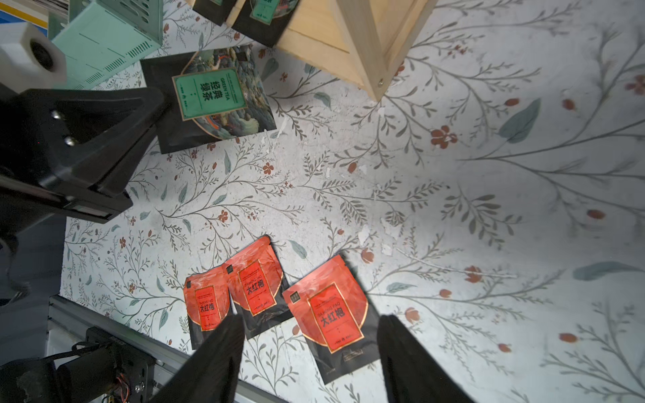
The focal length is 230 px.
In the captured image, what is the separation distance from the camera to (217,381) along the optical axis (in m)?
0.07

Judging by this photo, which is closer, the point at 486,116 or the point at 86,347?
the point at 486,116

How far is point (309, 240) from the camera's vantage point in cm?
23.9

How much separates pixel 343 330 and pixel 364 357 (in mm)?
27

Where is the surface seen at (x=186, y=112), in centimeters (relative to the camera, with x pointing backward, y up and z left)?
(-17.5, 6.1, 9.8)

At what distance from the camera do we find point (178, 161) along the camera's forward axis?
0.34 m

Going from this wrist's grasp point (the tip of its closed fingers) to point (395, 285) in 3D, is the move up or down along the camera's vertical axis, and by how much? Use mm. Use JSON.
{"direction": "down", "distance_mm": 22}

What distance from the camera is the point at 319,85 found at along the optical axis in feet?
0.81

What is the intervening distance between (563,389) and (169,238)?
0.43m

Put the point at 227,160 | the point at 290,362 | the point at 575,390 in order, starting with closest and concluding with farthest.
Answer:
the point at 575,390 < the point at 290,362 < the point at 227,160

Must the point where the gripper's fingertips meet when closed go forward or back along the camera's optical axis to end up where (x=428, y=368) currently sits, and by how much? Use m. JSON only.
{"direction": "back", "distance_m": 0.031}

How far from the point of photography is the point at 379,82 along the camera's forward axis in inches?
7.56

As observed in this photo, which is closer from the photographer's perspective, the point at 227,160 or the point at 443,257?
the point at 443,257

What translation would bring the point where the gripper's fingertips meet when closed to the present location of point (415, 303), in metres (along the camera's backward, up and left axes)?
(-0.096, -0.033, -0.087)

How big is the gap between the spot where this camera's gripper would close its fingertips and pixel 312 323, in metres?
0.15

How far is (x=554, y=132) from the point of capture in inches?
6.28

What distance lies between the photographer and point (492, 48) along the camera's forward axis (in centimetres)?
17.8

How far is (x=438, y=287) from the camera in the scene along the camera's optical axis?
18.4cm

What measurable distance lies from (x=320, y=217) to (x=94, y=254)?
0.49 meters

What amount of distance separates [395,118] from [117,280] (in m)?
0.51

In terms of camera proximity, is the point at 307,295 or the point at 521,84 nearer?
the point at 521,84

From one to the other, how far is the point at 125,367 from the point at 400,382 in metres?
0.47

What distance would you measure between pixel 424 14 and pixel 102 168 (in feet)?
0.89

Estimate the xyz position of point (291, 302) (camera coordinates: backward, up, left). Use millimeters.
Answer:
(-238, -103, 22)

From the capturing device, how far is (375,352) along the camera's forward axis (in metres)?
0.20

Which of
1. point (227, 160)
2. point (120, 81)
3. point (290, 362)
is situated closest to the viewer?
point (290, 362)

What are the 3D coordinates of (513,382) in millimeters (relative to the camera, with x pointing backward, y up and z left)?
(-160, -123, -143)
